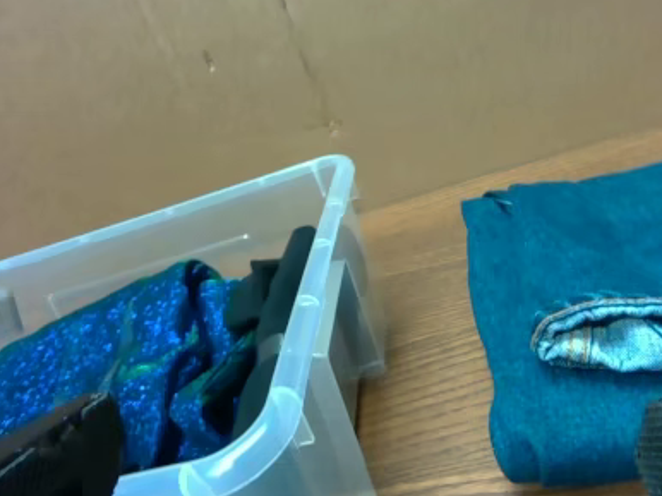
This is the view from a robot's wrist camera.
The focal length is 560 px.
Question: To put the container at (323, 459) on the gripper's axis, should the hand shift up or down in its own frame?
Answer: down

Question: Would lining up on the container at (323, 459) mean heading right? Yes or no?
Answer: no

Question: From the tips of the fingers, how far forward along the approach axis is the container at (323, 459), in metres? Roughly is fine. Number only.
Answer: 0.10

